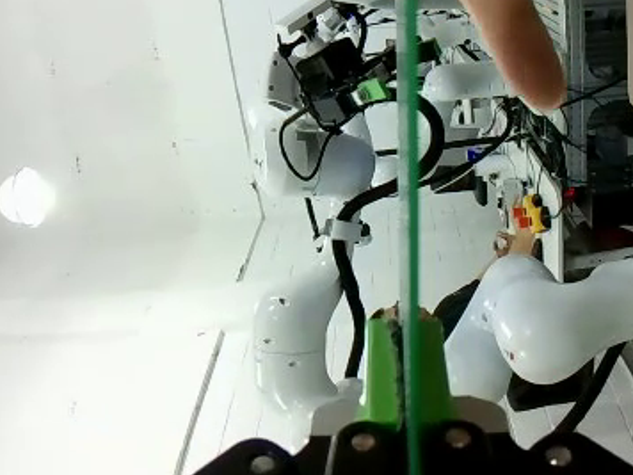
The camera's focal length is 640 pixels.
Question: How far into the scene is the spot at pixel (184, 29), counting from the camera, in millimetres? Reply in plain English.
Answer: The camera sees the spot at pixel (184, 29) at a depth of 4630mm.

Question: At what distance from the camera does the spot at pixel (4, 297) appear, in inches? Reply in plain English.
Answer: The estimated depth of the spot at pixel (4, 297) from the camera is 182.7in.

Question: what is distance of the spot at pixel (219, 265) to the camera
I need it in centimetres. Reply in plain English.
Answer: From where the picture was taken, the spot at pixel (219, 265) is about 494.0cm away.

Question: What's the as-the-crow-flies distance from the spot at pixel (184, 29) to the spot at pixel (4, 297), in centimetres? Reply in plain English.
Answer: The segment joining the spot at pixel (184, 29) and the spot at pixel (4, 297) has a length of 251.7cm.

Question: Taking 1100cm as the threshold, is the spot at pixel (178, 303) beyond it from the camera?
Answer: Nope.

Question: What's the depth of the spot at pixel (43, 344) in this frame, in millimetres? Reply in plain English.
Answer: The spot at pixel (43, 344) sits 4138mm from the camera.

